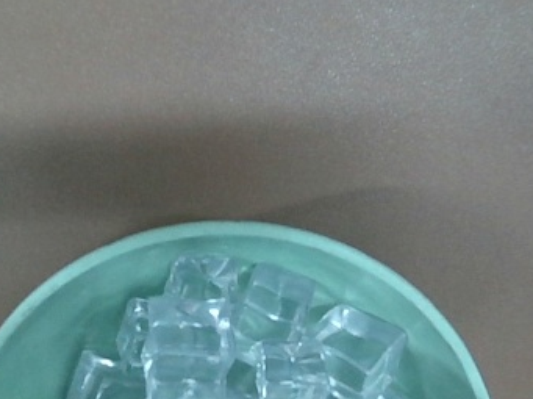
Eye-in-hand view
The picture puts the ice at <363, 345> at a depth of 0.17 m.
